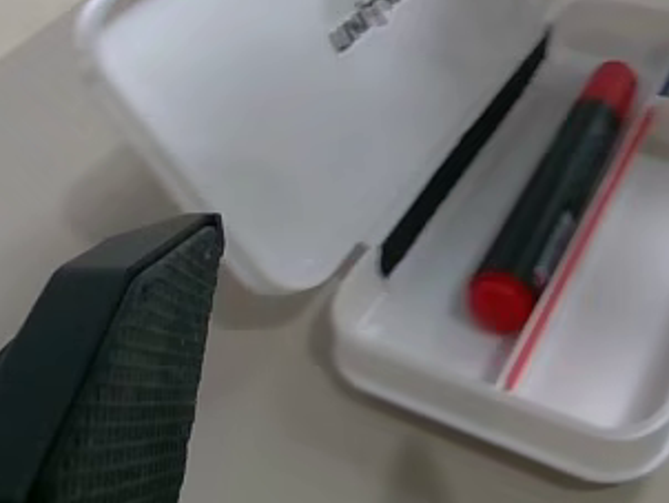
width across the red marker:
0.017 metres
